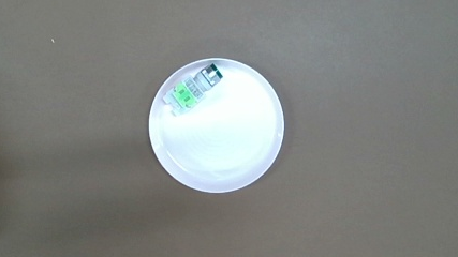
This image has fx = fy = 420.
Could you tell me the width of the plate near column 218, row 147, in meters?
0.18 meters, roughly.
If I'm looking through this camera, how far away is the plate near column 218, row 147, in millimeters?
Somewhere near 585 millimeters.
